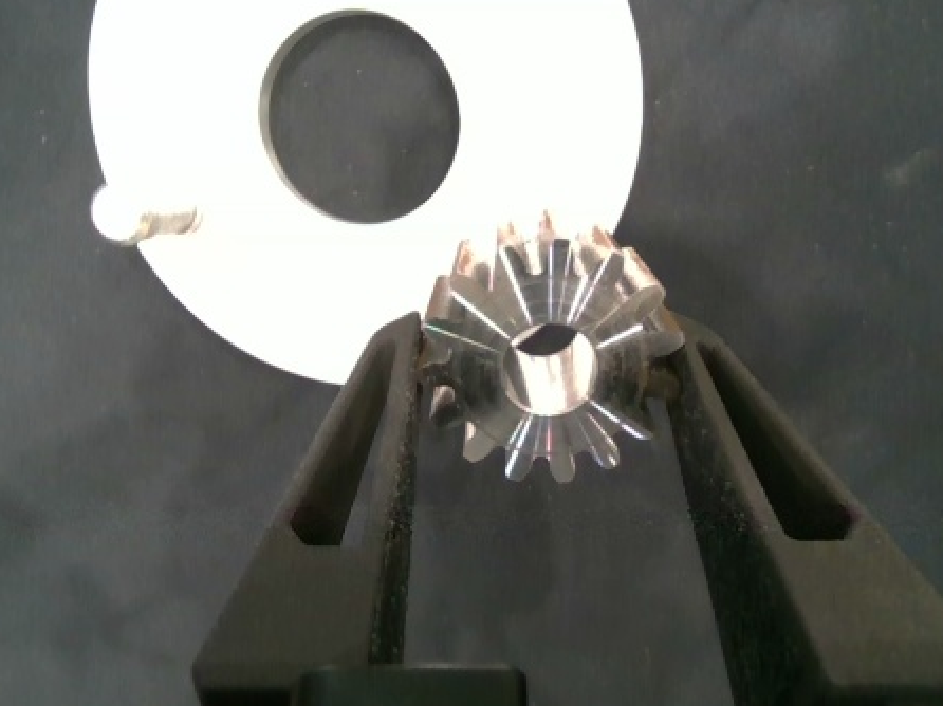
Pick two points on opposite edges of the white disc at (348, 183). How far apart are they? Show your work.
Actual size ≈ 13.3 cm
Opposite edges: (113, 183), (629, 183)
Size in the image = 629 - 113 = 516 px
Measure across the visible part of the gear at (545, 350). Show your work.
Actual size ≈ 3.7 cm
Opposite edges: (427, 309), (646, 385)
Size in the image = √((646 - 427)² + (385 - 309)²) = 232 px
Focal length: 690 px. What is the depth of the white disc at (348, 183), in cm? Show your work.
Depth = focal length · actual size / size in the image = 690 · 13.3 / 516 = 17.8 cm
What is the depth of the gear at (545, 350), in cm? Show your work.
Depth = focal length · actual size / size in the image = 690 · 3.7 / 232 = 11.0 cm
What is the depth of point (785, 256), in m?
0.178
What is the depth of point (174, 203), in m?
0.173
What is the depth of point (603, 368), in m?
0.105
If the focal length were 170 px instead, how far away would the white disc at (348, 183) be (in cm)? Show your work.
Depth = focal length · actual size / size in the image = 170 · 13.3 / 516 = 4.4 cm
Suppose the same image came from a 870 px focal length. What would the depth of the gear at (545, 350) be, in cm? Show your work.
Depth = focal length · actual size / size in the image = 870 · 3.7 / 232 = 13.9 cm
